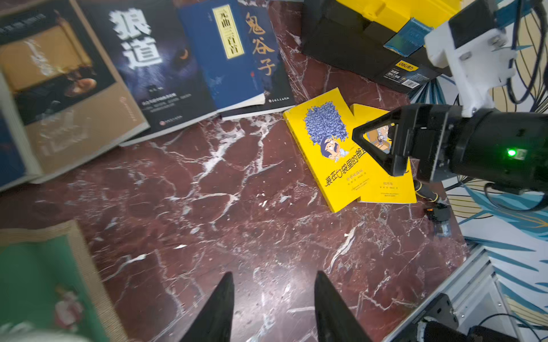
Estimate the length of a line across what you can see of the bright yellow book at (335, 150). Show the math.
Real size ≈ 21.0 cm
Opposite edges: (310, 100), (359, 196)
Apparent size = √((359 - 310)² + (196 - 100)²) = 108 px
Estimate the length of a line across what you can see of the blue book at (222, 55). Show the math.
Real size ≈ 9.3 cm
Opposite edges: (200, 64), (251, 44)
Apparent size = √((251 - 200)² + (64 - 44)²) = 55 px
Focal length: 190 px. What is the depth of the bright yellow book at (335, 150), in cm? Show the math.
Depth = focal length · real size / apparent size = 190 · 21.0 / 108 = 36.9 cm
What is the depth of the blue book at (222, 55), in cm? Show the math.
Depth = focal length · real size / apparent size = 190 · 9.3 / 55 = 32.1 cm
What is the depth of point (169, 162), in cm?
29.8
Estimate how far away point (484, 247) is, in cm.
53.0
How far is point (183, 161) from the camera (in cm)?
30.5
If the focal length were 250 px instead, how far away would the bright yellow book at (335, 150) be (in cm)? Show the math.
Depth = focal length · real size / apparent size = 250 · 21.0 / 108 = 48.6 cm
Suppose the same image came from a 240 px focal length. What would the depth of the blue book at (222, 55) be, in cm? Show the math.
Depth = focal length · real size / apparent size = 240 · 9.3 / 55 = 40.6 cm
